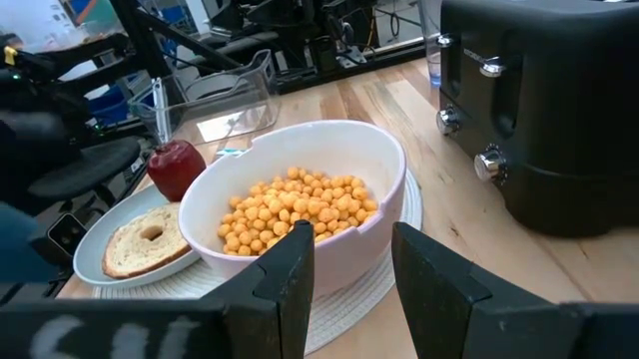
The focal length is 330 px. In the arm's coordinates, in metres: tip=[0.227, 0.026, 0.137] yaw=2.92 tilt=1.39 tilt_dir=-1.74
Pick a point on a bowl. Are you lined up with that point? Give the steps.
Bowl: pixel (340, 148)
Spot straight below the gripper: below the picture
Error right in the picture ≈ -0.009 m
Error up in the picture ≈ 0.206 m
Picture right, in the arm's axes = (cos(yaw), sin(yaw)) = (cos(2.92), sin(2.92)) = (-0.976, 0.220)
Picture up, in the arm's axes = (-sin(yaw), cos(yaw)) = (-0.220, -0.976)
Move = error right × picture right + error up × picture up = -0.009 × (-0.976, 0.220) + 0.206 × (-0.220, -0.976) = (-0.037, -0.203) m
Target = tip + move = (0.227, 0.026) + (-0.037, -0.203) = (0.190, -0.177) m
Length of the move = √((-0.037)² + (-0.203)²) = 0.206 m
Lined up (within 0.02 m)? 0.206 ≥ 0.02, so no
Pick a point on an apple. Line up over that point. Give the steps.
Apple: pixel (176, 163)
Spot straight below the gripper: below the picture
Error right in the picture ≈ -0.205 m
Error up in the picture ≈ 0.256 m
Picture right, in the arm's axes = (cos(yaw), sin(yaw)) = (cos(2.92), sin(2.92)) = (-0.976, 0.220)
Picture up, in the arm's axes = (-sin(yaw), cos(yaw)) = (-0.220, -0.976)
Move = error right × picture right + error up × picture up = -0.205 × (-0.976, 0.220) + 0.256 × (-0.220, -0.976) = (0.144, -0.295) m
Target = tip + move = (0.227, 0.026) + (0.144, -0.295) = (0.371, -0.269) m
Length of the move = √(0.144² + (-0.295)²) = 0.328 m
Lined up before moving (within 0.02 m)? 0.328 ≥ 0.02, so no
